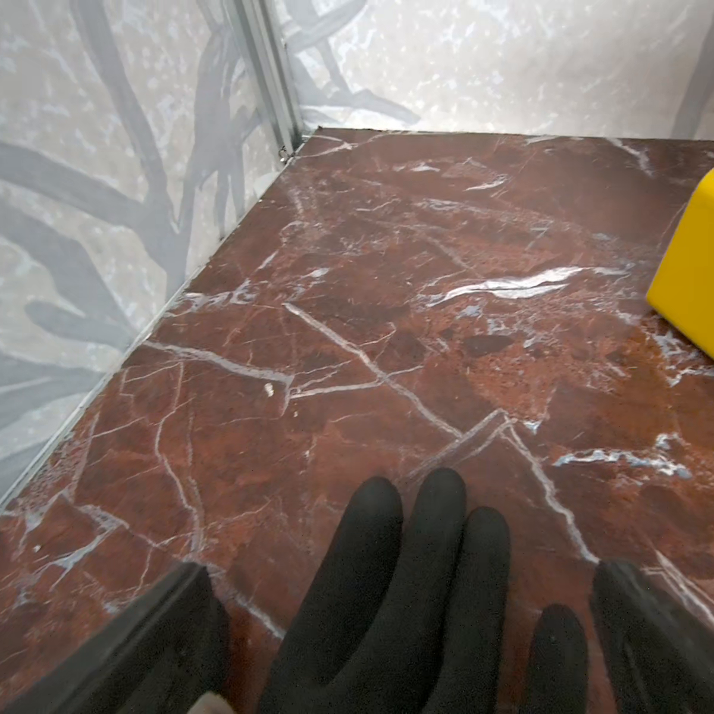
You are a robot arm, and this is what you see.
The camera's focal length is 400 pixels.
<question>How much approach distance remains between the fingertips and the black glove at x=424, y=557? Tell me briefly.</question>
<answer>The black glove at x=424, y=557: 3.4 centimetres.</answer>
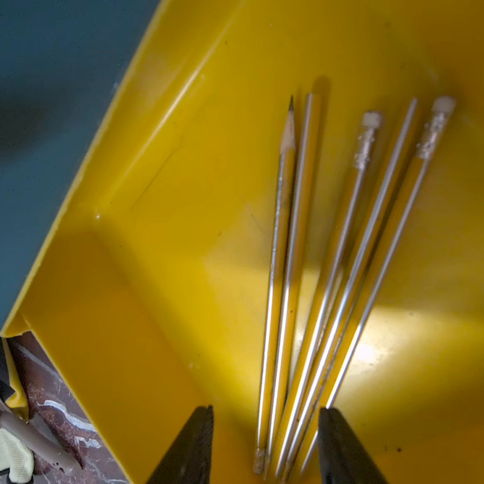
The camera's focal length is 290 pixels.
<question>How much approach distance remains between the fingertips and the yellow drawer at x=176, y=263? Tell me briefly.</question>
<answer>The yellow drawer at x=176, y=263: 7.9 centimetres.</answer>
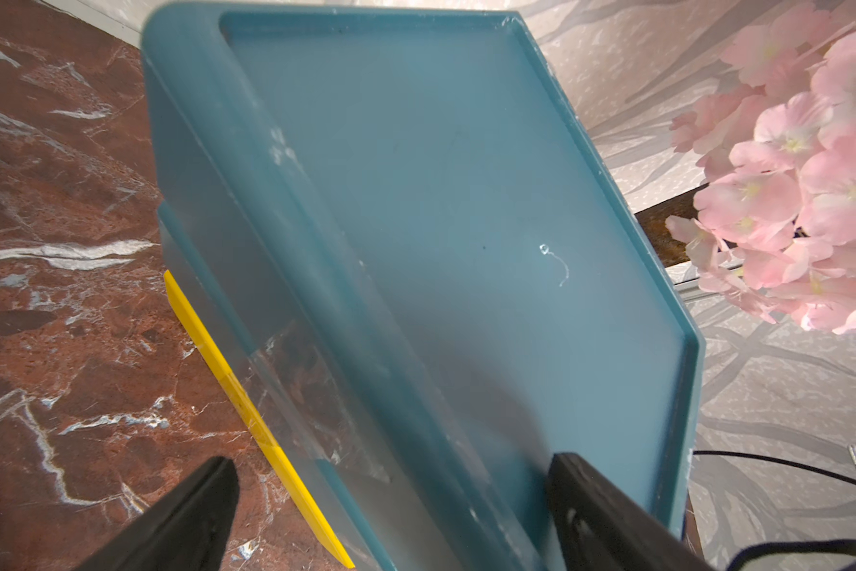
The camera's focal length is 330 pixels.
<question>How much approach distance remains between the fingertips and the drawer chest at x=455, y=200? Tell me briefly.</question>
<answer>The drawer chest at x=455, y=200: 5.0 centimetres.</answer>
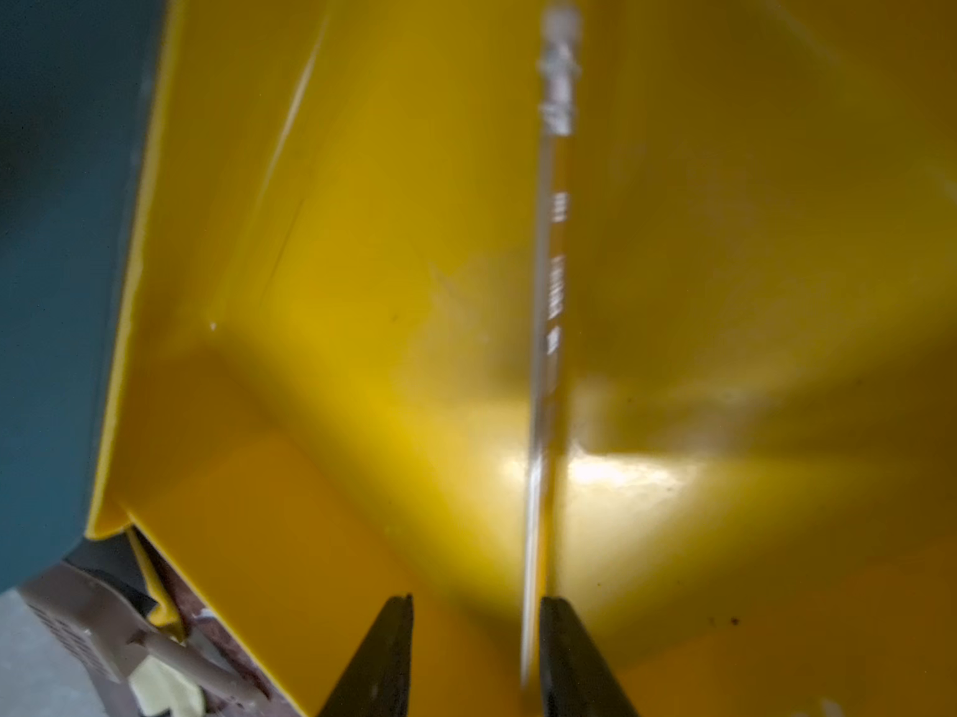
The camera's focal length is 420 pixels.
<question>How much approach distance remains between the fingertips and the yellow pencil at x=551, y=292? Tell me briefly.</question>
<answer>The yellow pencil at x=551, y=292: 4.3 centimetres.</answer>
